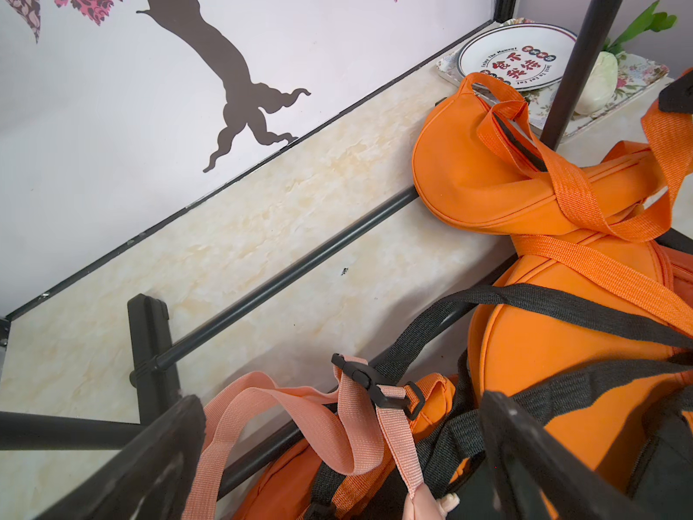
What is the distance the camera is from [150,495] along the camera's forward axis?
0.074m

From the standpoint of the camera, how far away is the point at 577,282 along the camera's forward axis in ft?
0.849

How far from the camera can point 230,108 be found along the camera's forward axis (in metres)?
0.512

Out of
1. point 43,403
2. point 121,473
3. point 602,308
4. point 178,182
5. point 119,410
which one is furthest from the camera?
point 178,182

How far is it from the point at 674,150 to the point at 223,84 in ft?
1.854

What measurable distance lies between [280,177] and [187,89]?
19.5cm

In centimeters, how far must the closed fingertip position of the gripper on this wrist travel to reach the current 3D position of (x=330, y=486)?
20.1

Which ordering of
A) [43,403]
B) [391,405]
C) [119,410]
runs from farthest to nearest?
[43,403] → [119,410] → [391,405]

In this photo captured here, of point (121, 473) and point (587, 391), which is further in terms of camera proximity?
point (587, 391)

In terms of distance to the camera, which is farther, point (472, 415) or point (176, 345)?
point (176, 345)

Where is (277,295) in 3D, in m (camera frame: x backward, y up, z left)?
(-0.411, -0.046, 0.098)

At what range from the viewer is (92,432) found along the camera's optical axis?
0.251m

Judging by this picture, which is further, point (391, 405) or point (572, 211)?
point (572, 211)

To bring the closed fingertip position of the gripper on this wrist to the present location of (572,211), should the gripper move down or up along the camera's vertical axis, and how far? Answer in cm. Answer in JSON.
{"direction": "up", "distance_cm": 8.9}

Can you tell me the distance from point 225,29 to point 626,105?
0.627 meters

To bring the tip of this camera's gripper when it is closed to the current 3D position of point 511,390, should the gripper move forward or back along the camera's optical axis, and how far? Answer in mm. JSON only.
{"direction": "forward", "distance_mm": 144}

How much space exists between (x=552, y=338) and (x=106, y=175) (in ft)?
2.111

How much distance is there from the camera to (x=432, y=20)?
0.621m

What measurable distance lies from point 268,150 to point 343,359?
0.479m

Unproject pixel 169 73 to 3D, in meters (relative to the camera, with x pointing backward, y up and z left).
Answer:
(-0.434, 0.273, 0.276)

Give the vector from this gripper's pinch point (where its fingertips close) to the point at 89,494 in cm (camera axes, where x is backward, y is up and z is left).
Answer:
(3.9, 0.3, 4.9)

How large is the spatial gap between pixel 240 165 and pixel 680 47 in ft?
2.559

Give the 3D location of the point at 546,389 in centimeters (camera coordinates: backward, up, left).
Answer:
(-23.5, -9.4, -15.5)

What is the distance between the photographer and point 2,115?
1.194ft

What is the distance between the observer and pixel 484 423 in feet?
0.320

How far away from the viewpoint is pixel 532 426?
0.079 metres

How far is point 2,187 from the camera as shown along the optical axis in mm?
408
